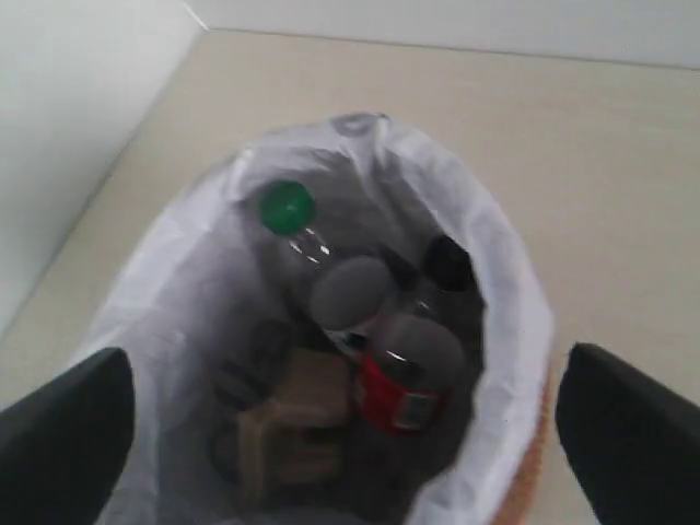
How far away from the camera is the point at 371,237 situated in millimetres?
347

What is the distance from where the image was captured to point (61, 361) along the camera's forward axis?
0.665 meters

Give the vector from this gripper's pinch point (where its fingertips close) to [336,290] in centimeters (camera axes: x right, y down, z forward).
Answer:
(-0.7, 0.0, 22.7)

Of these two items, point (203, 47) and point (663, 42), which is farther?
point (203, 47)

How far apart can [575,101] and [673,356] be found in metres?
0.243

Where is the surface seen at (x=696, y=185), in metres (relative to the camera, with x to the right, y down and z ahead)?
(0.271, -0.043, 0.425)

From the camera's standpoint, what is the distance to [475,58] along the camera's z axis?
0.579 metres

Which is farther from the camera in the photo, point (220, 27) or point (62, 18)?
point (220, 27)

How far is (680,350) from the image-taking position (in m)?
0.386

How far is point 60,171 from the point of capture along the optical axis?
2.339ft

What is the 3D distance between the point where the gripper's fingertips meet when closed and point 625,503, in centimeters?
5.8

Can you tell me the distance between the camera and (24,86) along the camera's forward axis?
0.641 metres

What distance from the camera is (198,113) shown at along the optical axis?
76.7 centimetres

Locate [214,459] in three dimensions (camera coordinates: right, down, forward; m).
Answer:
(-0.087, 0.142, 0.353)

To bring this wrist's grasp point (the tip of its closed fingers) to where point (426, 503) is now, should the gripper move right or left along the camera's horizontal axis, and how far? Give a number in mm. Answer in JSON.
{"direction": "right", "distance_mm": 27}

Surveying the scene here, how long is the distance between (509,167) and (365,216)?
0.237 metres

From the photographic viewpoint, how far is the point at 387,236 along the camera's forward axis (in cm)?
34.0

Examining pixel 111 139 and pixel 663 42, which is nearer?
pixel 663 42

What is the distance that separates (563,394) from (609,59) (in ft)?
1.621

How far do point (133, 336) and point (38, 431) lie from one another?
0.776 ft

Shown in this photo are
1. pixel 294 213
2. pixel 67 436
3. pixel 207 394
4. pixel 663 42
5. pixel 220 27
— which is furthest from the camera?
pixel 220 27

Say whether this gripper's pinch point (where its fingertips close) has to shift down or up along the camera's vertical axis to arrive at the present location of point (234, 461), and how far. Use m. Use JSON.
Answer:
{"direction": "down", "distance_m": 0.112}

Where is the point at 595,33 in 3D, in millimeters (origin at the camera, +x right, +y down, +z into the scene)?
(217, -182, 478)

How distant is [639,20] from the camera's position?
441 mm

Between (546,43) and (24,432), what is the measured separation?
21.46 inches

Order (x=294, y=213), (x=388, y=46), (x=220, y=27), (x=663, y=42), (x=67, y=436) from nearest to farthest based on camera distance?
(x=67, y=436) → (x=294, y=213) → (x=663, y=42) → (x=388, y=46) → (x=220, y=27)

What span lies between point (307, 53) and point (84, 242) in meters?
0.399
